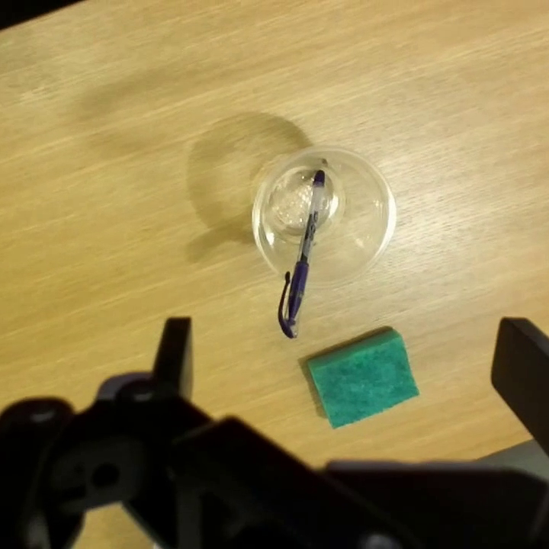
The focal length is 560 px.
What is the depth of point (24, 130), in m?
0.398
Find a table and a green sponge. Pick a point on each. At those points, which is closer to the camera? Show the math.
Table: at (49, 229), depth ≈ 41.9 cm
Green sponge: at (364, 383), depth ≈ 47.3 cm
Comparison: 41.9 < 47.3
Closer: table
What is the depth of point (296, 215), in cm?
43.4
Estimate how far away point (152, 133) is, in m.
0.406
